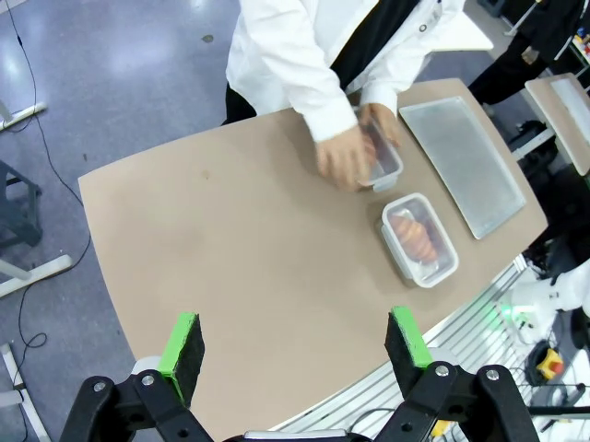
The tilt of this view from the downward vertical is 25°.
